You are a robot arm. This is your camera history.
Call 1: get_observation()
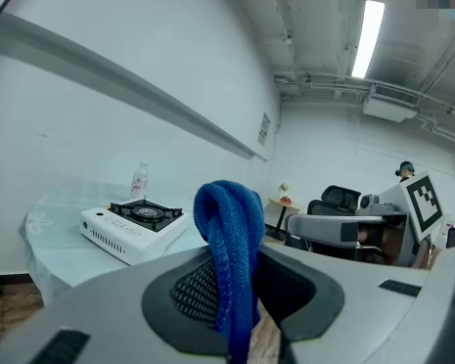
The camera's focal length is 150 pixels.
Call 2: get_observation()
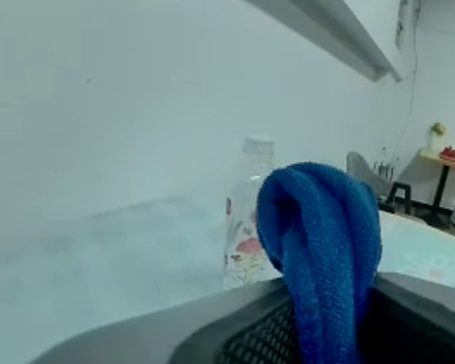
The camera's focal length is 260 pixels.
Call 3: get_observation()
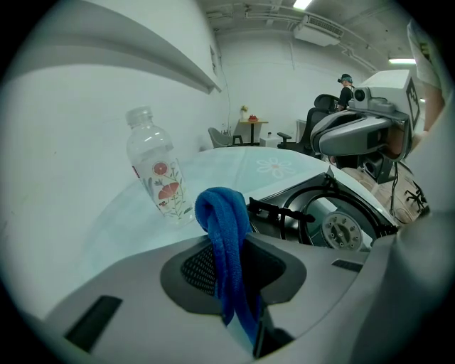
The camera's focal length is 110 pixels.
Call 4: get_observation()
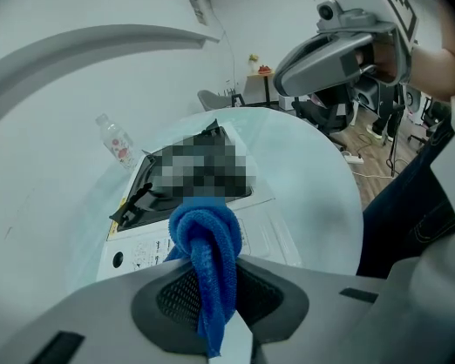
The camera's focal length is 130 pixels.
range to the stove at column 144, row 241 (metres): 0.136
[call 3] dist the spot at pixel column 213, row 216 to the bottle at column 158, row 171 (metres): 0.114
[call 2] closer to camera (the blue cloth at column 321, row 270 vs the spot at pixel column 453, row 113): blue cloth at column 321, row 270
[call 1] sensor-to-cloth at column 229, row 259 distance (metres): 0.084
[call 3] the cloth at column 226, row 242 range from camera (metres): 0.082
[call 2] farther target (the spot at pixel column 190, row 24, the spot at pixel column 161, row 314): spot at pixel column 190, row 24
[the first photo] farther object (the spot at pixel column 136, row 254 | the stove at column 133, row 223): stove at column 133, row 223
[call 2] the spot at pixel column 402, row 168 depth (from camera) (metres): 2.485
